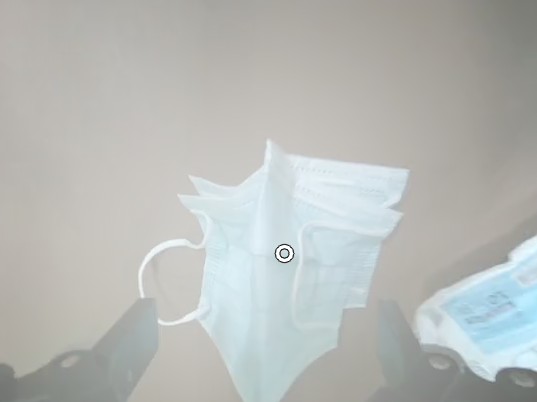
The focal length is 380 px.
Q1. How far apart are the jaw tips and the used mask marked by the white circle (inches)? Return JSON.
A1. {"answer_in": 1.6}

